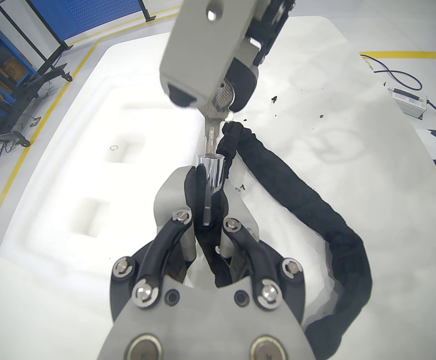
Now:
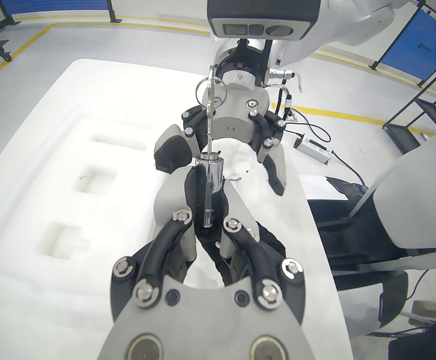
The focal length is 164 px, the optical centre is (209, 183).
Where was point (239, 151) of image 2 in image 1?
[304, 93]
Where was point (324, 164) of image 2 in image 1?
[418, 119]
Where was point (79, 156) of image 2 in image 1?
[110, 128]
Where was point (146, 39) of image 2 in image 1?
hidden
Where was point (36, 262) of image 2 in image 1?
[66, 242]
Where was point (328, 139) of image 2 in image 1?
[419, 87]
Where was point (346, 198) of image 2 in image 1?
out of view
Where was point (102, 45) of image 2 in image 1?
hidden
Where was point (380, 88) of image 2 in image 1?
out of view
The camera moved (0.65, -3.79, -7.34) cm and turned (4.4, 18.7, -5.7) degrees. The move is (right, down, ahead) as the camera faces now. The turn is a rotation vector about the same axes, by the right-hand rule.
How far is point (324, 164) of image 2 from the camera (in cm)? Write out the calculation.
Same point in image 1: (418, 119)
Lens distortion: too large to triangulate
Estimated depth ≈ 124.7 cm
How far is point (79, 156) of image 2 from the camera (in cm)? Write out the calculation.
Same point in image 1: (110, 128)
Lens distortion: too large to triangulate
Estimated depth ≈ 25.4 cm
